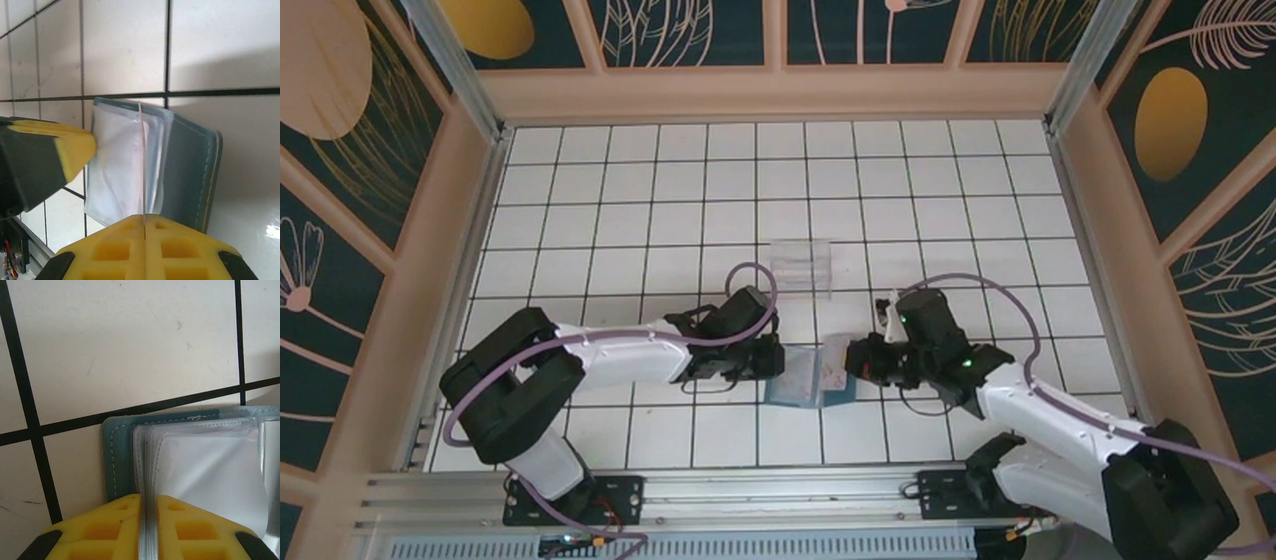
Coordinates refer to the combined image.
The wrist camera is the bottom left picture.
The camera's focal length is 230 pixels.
Please tell me the depth of the spot at (111, 398) as seen from the camera. [mm] Reply in plain English. The z-distance from the camera to the spot at (111, 398) is 91mm.
Depth to the spot at (15, 422), please. [mm] Reply in plain English. The camera is separated from the spot at (15, 422) by 78mm.
Give me the range from the camera to the spot at (64, 515). [mm] Reply in plain English. Seen from the camera, the spot at (64, 515) lies at a depth of 89mm.
What is the Euclidean distance between the spot at (15, 422) and the spot at (152, 531)? [mm] Reply in plain English. Between the spot at (15, 422) and the spot at (152, 531), the distance is 67mm.
